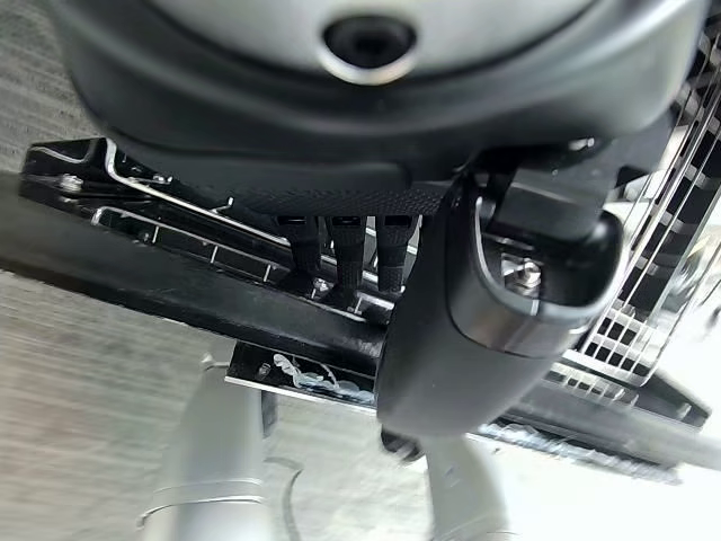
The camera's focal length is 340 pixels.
Relative to the camera, pixel 68,355 sits at a depth of 0.648 m.
Relative to the camera, pixel 115,151 sits at a depth of 0.140 m.
Relative to the camera, pixel 117,400 sits at a depth of 0.698 m.
Relative to the camera, pixel 407,296 sits at a depth of 0.080 m.
Relative to the camera, pixel 355,503 sits at a depth of 0.929 m.
Relative to the camera, pixel 399,365 sits at a depth of 0.086 m.
The distance between the lens and pixel 347,497 is 0.919 m.
